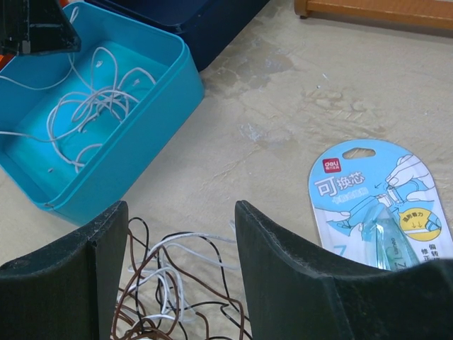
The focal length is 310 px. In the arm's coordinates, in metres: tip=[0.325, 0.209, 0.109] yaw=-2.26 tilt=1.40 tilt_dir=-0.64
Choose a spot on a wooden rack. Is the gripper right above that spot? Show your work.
Wooden rack: pixel (448, 14)
Where the gripper would land: (222, 254)
Error right in the picture ≈ 0.192 m
Error up in the picture ≈ 0.160 m
Picture right, in the arm's axes = (cos(yaw), sin(yaw)) = (cos(-2.26), sin(-2.26)) = (-0.636, -0.772)
Picture up, in the arm's axes = (-sin(yaw), cos(yaw)) = (0.772, -0.636)
Move = error right × picture right + error up × picture up = 0.192 × (-0.636, -0.772) + 0.160 × (0.772, -0.636) = (0.001, -0.250) m
Goal = tip + move = (0.325, 0.209) + (0.001, -0.250) = (0.326, -0.041) m
Length of the move = √(0.001² + (-0.250)²) = 0.250 m
Lined up (within 0.02 m)? 0.250 ≥ 0.02, so no
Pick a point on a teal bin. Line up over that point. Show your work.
Teal bin: pixel (10, 108)
Where the gripper would land: (222, 254)
Error right in the picture ≈ -0.226 m
Error up in the picture ≈ 0.175 m
Picture right, in the arm's axes = (cos(yaw), sin(yaw)) = (cos(-2.26), sin(-2.26)) = (-0.636, -0.772)
Picture up, in the arm's axes = (-sin(yaw), cos(yaw)) = (0.772, -0.636)
Move = error right × picture right + error up × picture up = -0.226 × (-0.636, -0.772) + 0.175 × (0.772, -0.636) = (0.279, 0.063) m
Goal = tip + move = (0.325, 0.209) + (0.279, 0.063) = (0.604, 0.272) m
Length of the move = √(0.279² + 0.063²) = 0.286 m
Already lined up (within 0.02 m)? 0.286 ≥ 0.02, so no
